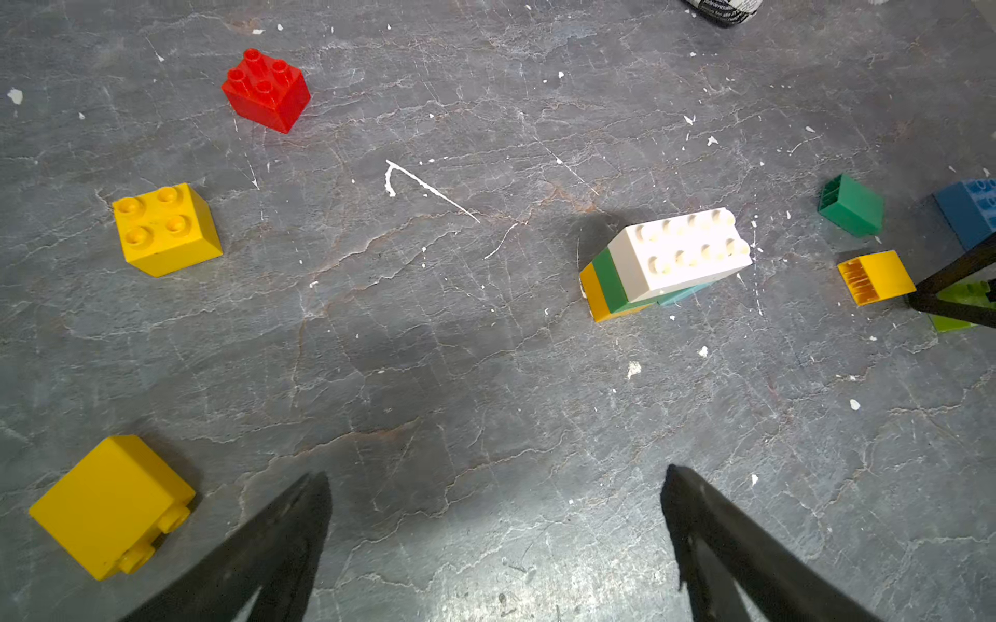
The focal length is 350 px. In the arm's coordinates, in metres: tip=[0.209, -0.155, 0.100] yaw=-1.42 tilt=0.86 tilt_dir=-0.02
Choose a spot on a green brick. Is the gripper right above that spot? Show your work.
Green brick: pixel (852, 208)
Going straight down, the gripper lands at: (463, 470)
Gap right in the image ≈ 0.293 m
Gap up in the image ≈ 0.169 m
Image right, in the arm's axes = (cos(yaw), sin(yaw)) = (cos(-1.42), sin(-1.42)) = (0.150, -0.989)
Image up, in the arm's axes = (-sin(yaw), cos(yaw)) = (0.989, 0.150)
Move = gap right × image right + gap up × image up = 0.293 × (0.150, -0.989) + 0.169 × (0.989, 0.150) = (0.211, -0.264) m
Goal = tip + move = (0.209, -0.155) + (0.211, -0.264) = (0.420, -0.419) m
Distance to move = √(0.211² + (-0.264)²) = 0.338 m
Lined up (within 0.02 m)? 0.338 ≥ 0.02, so no
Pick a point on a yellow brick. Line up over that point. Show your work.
Yellow brick: pixel (167, 231)
Going straight down, the gripper lands at: (463, 470)
Gap right in the image ≈ -0.146 m
Gap up in the image ≈ 0.099 m
Image right, in the arm's axes = (cos(yaw), sin(yaw)) = (cos(-1.42), sin(-1.42)) = (0.150, -0.989)
Image up, in the arm's axes = (-sin(yaw), cos(yaw)) = (0.989, 0.150)
Move = gap right × image right + gap up × image up = -0.146 × (0.150, -0.989) + 0.099 × (0.989, 0.150) = (0.076, 0.159) m
Goal = tip + move = (0.209, -0.155) + (0.076, 0.159) = (0.285, 0.004) m
Distance to move = √(0.076² + 0.159²) = 0.176 m
Lined up before the move (within 0.02 m)? 0.176 ≥ 0.02, so no
